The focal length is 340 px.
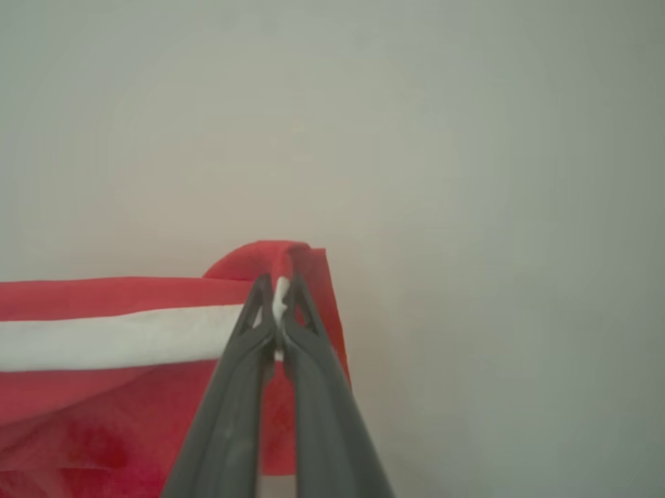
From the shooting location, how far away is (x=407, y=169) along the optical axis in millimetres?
228

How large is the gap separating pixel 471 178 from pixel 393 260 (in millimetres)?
69

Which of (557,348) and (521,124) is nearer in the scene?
(521,124)

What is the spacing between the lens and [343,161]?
0.23 meters

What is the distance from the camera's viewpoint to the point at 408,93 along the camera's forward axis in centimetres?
22.1

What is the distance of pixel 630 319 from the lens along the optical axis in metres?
0.24

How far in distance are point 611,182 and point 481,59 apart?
103 mm

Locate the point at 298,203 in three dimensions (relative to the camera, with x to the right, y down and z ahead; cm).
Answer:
(-2.5, -3.2, 24.3)

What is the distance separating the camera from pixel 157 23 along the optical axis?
23.5cm

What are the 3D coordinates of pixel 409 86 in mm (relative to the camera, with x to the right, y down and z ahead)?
(45, -99, 221)

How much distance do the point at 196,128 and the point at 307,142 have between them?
8.3cm

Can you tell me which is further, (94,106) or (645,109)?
(94,106)

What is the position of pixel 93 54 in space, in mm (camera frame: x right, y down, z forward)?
(-178, -147, 239)

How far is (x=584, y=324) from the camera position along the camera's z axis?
0.24m

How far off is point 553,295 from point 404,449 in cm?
15.2

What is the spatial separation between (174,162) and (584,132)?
10.25 inches

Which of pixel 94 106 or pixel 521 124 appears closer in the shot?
pixel 521 124

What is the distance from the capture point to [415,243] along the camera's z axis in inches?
9.43

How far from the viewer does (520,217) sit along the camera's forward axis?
22.6 cm

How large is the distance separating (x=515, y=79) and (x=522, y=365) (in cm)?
18.5

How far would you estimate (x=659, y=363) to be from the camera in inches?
9.56
